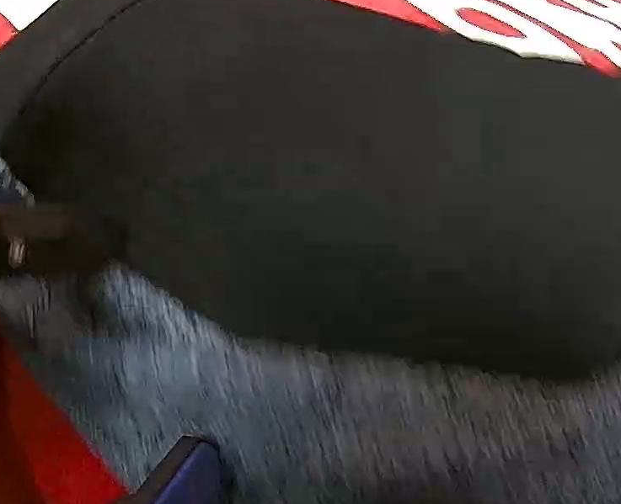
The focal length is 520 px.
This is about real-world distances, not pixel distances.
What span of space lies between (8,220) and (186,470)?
0.074 meters

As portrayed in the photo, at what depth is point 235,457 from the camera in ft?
0.393

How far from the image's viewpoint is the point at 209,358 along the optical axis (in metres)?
0.129

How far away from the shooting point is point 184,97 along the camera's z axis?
17.9cm

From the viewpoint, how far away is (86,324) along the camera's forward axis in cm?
14.2

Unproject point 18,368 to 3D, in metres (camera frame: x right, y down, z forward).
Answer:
(-0.120, 0.042, 0.182)

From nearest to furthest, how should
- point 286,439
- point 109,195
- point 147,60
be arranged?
point 286,439
point 109,195
point 147,60

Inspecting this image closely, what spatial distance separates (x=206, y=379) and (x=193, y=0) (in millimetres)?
175

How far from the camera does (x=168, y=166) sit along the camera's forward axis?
164mm

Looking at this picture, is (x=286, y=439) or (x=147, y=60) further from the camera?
(x=147, y=60)

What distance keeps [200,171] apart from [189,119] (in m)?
0.025

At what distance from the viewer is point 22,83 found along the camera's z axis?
0.208 meters

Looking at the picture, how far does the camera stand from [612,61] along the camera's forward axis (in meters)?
0.243

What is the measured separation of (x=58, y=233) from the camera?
0.123 meters

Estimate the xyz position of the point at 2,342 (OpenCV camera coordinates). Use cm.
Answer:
(-13.1, 3.3, 18.7)

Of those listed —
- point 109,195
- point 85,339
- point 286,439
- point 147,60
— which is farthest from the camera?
point 147,60

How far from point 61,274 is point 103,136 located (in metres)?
0.071

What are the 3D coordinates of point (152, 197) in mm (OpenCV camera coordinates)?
(-50, -17, 159)

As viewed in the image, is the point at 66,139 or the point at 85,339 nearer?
the point at 85,339

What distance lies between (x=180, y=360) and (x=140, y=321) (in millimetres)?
17

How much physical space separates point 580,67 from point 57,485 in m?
0.252

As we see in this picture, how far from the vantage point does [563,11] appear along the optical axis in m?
0.291
